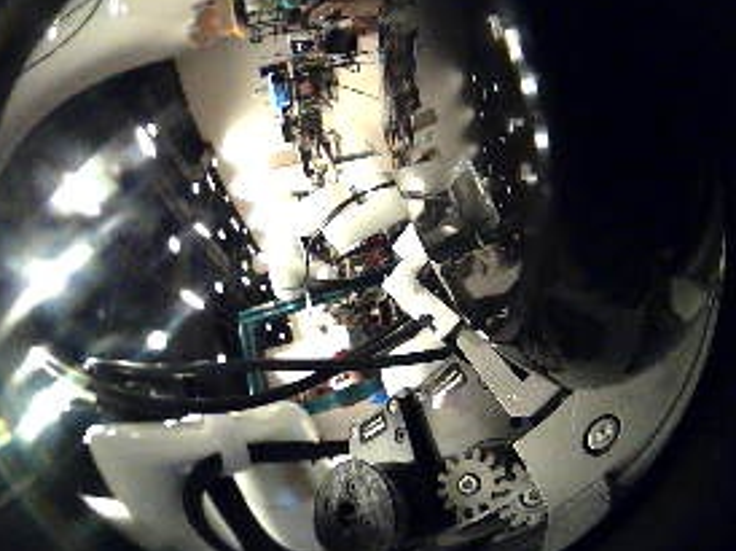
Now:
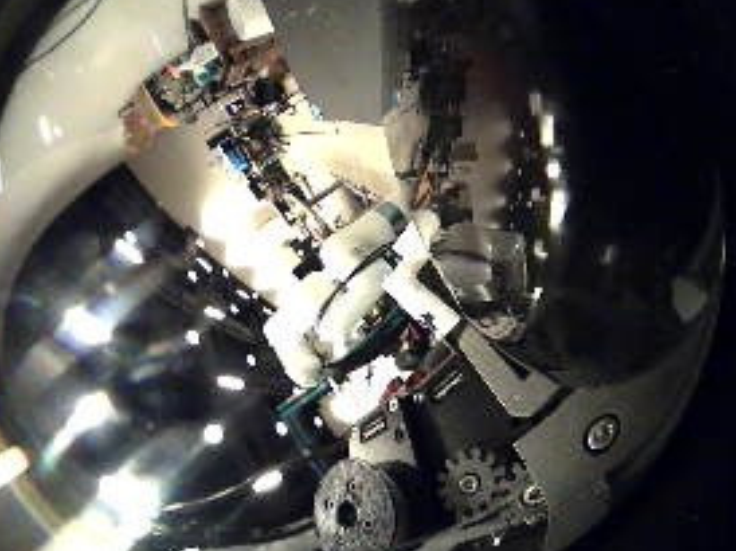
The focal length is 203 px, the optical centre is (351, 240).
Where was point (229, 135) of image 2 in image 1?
[284, 69]
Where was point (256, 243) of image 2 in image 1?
[266, 181]
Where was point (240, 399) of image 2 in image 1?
[195, 319]
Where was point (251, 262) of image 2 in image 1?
[254, 198]
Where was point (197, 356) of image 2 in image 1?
[171, 263]
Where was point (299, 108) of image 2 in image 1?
[362, 68]
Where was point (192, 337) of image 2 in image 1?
[173, 244]
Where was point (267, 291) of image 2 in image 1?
[257, 231]
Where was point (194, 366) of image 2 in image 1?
[164, 271]
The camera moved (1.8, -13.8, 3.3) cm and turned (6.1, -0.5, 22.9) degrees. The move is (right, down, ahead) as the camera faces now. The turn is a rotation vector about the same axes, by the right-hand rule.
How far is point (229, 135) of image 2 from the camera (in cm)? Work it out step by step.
In image 1: (284, 69)
Lens distortion: too large to triangulate
Estimated depth ≈ 362.7 cm
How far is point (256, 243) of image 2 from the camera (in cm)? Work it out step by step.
In image 1: (266, 181)
Lens distortion: small
Without the rotation = (266, 181) rotated by (-6.1, 0.5, -22.9) degrees = (258, 240)
Disparity in y = 240 − 243 = -3 px, too small to triangulate
Estimated depth ≈ 567.5 cm
